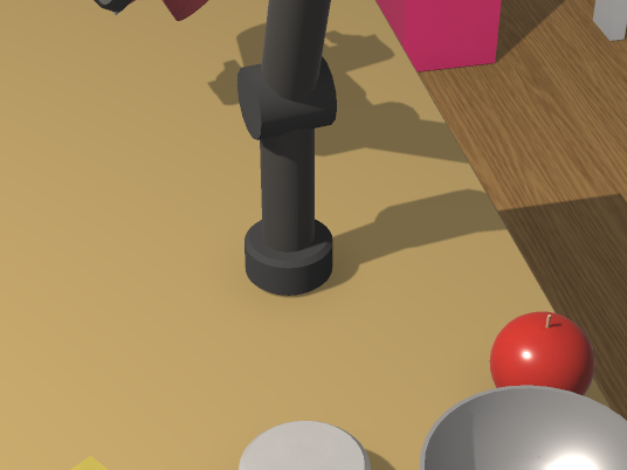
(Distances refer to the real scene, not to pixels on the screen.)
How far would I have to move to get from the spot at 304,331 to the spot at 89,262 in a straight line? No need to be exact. 19 cm.
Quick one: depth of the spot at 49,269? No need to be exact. 104 cm.
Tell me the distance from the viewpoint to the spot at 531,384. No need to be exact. 87 cm.
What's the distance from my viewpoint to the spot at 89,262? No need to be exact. 105 cm.
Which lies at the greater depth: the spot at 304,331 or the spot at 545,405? The spot at 304,331.
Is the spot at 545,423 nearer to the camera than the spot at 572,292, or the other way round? The spot at 545,423.
